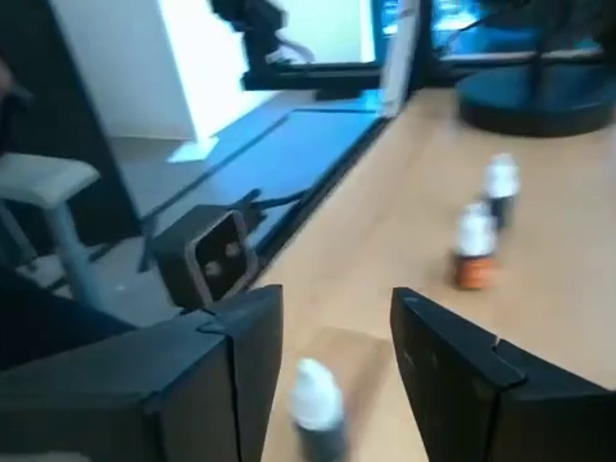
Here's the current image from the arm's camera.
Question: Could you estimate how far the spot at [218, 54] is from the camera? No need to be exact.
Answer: About 3.00 m

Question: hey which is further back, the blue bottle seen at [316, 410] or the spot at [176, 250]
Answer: The spot at [176, 250]

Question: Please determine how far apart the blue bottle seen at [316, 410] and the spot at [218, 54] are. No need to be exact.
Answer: About 3.22 m

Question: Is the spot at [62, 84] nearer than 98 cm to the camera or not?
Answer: No

